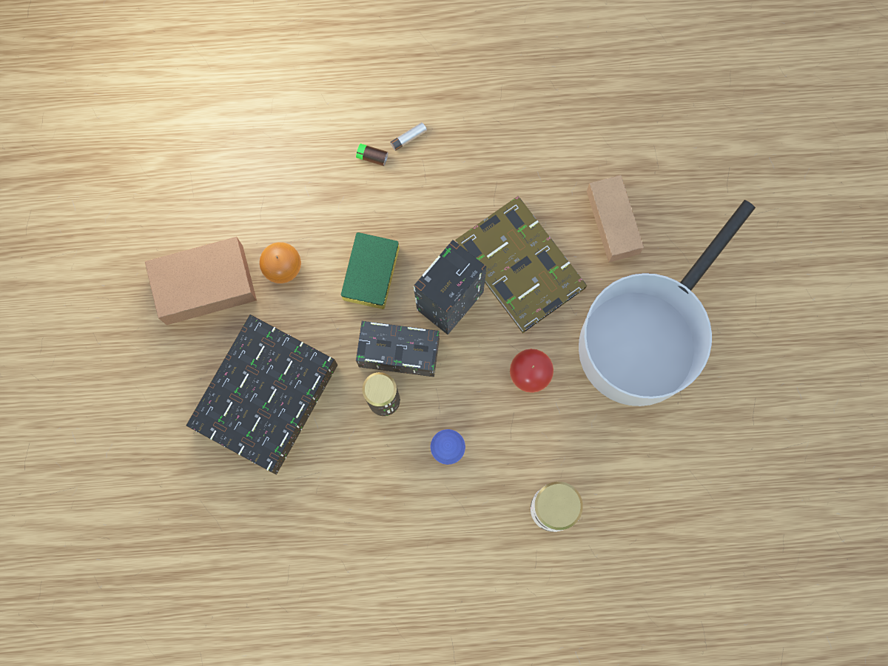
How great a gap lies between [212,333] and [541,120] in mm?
670

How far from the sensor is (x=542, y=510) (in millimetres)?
1798

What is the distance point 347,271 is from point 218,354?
0.256 metres

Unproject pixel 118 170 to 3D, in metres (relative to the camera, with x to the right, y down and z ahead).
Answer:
(-0.561, -0.280, 2.022)

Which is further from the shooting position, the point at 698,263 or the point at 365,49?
the point at 365,49

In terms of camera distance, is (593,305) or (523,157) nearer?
(593,305)

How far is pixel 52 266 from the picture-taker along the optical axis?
1.991 m

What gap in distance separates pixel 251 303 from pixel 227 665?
588 millimetres

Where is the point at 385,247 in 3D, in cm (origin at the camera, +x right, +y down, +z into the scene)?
(-9.7, -14.2, 195.5)

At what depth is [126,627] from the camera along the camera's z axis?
6.157 ft

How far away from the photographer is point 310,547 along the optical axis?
1.898 m

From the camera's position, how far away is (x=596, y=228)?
199.6cm

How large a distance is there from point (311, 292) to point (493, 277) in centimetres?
30.6

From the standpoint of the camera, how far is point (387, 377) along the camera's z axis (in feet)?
5.953

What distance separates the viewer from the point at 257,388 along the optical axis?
1.888 m

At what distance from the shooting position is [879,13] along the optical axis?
2.066 m
